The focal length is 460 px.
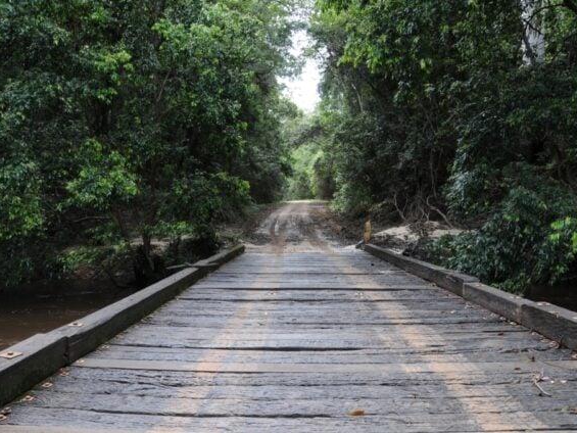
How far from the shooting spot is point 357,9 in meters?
8.24

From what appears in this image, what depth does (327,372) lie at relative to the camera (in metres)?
3.09

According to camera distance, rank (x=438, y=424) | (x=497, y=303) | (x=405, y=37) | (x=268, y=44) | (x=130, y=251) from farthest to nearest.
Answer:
1. (x=268, y=44)
2. (x=130, y=251)
3. (x=405, y=37)
4. (x=497, y=303)
5. (x=438, y=424)

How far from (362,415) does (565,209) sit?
21.3ft

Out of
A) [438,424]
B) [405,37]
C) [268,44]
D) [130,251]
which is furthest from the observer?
[268,44]

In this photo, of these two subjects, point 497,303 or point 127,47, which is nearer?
point 497,303

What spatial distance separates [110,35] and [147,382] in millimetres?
9645

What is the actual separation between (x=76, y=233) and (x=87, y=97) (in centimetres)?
377

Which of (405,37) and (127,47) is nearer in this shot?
(405,37)

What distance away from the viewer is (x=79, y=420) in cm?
238

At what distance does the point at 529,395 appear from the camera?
105 inches

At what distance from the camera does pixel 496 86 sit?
8412mm

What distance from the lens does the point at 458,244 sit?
8728 mm

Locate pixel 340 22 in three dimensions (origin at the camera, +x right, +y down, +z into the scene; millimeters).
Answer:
(2183, -8105, 19178)

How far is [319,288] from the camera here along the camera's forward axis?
6506 mm

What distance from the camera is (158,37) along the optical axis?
35.3 ft

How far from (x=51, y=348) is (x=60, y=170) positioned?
697 cm

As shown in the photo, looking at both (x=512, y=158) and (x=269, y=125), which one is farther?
(x=269, y=125)

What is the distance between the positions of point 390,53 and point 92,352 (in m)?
6.20

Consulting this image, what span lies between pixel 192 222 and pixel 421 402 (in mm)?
9216

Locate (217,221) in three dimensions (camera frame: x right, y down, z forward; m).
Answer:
(-3.03, 0.20, 19.45)

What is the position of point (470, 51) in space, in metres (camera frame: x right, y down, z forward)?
(3.43, -3.11, 8.63)

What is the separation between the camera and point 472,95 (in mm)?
8703
